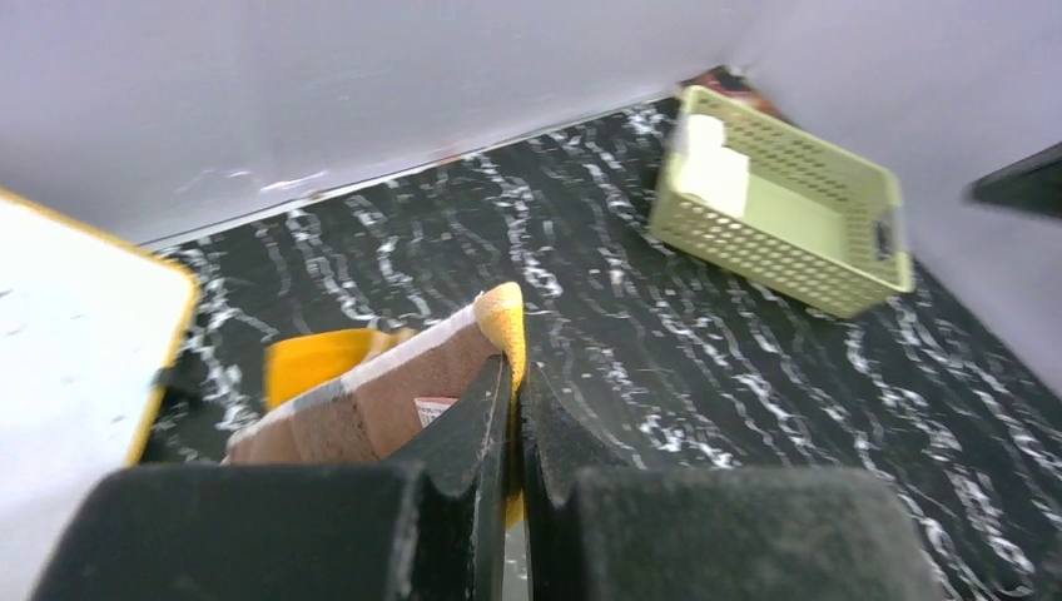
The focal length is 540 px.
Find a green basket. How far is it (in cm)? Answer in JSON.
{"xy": [842, 203], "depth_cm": 73.7}
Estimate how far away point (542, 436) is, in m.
0.093
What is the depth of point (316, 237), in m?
0.522
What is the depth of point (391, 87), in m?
0.521
